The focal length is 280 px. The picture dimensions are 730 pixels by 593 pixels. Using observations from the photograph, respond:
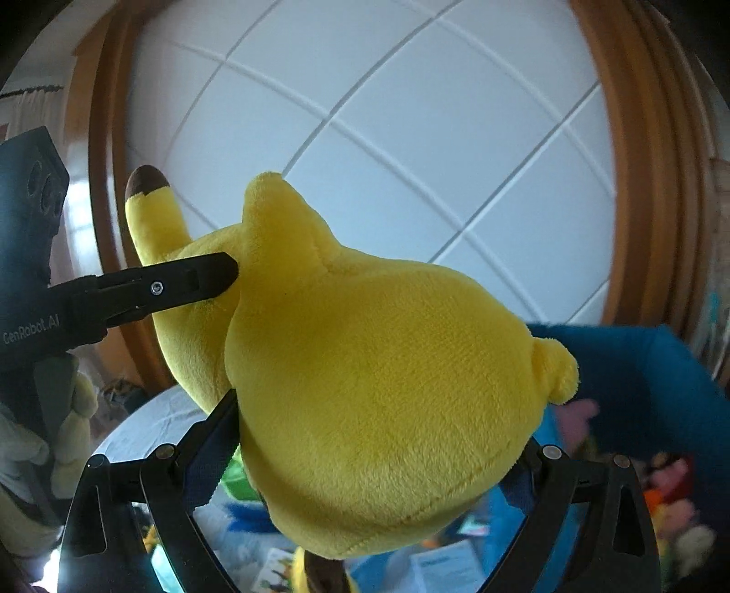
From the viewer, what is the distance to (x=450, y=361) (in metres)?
0.07

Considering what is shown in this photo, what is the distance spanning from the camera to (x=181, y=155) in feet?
2.08

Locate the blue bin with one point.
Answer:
(639, 388)

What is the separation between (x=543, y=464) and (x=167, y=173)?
1.02m

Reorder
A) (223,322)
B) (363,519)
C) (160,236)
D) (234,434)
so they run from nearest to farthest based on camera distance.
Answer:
1. (363,519)
2. (234,434)
3. (223,322)
4. (160,236)

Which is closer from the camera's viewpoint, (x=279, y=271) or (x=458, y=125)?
(x=279, y=271)

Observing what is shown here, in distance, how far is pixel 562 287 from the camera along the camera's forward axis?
2.018 feet

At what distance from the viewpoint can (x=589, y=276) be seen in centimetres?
58.4

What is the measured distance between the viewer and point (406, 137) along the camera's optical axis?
55.3cm

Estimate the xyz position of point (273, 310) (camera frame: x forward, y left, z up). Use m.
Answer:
(0.100, 0.032, 0.000)

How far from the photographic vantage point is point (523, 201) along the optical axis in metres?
0.56

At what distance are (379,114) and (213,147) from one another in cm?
46.6

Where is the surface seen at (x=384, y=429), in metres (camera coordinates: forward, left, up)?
(0.070, -0.007, -0.032)

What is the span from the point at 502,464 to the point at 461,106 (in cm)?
70.4

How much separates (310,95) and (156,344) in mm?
951

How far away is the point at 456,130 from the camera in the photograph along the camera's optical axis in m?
0.52

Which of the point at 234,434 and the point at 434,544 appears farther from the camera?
the point at 434,544

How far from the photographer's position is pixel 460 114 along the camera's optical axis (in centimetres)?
50.4
